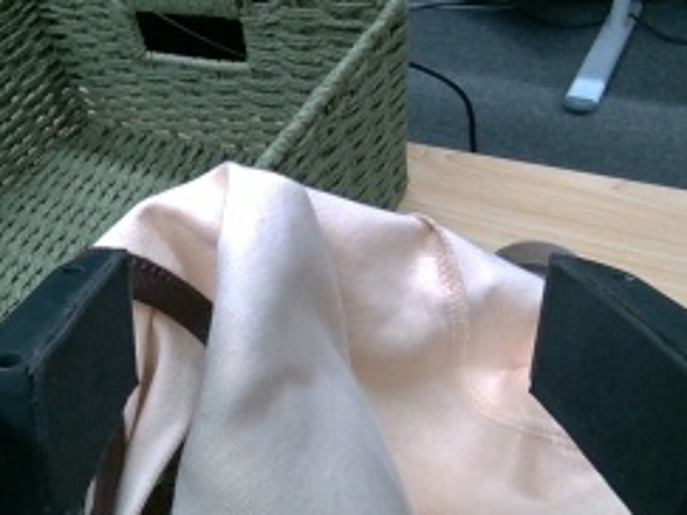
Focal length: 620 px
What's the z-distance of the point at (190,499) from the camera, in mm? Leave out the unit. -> 99
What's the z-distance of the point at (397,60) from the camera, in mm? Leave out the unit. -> 293
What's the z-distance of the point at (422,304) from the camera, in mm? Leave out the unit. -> 208
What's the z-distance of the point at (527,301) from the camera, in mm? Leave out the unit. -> 218
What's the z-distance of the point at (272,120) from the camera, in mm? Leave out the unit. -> 365
